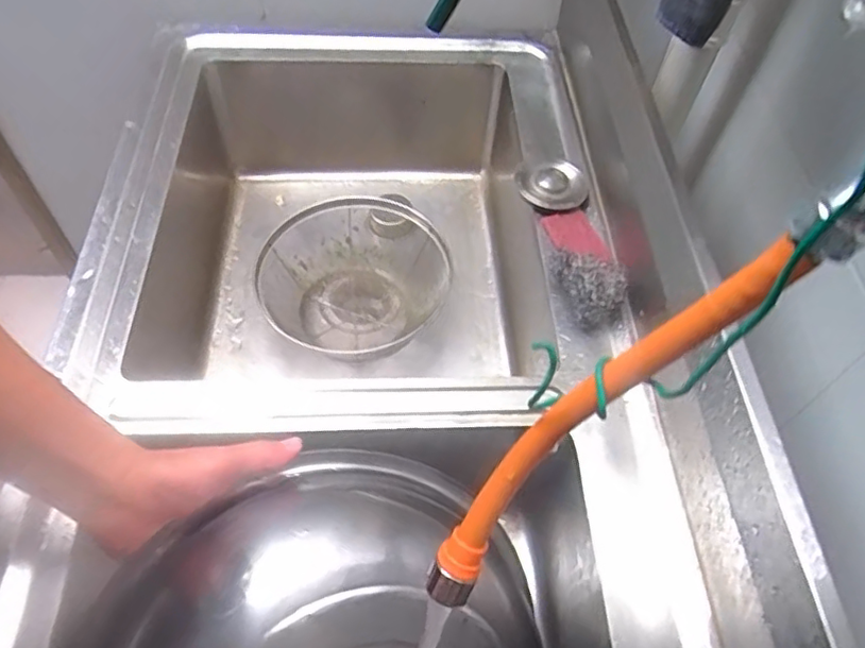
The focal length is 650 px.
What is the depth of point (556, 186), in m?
0.739
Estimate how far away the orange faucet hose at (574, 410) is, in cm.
27.5
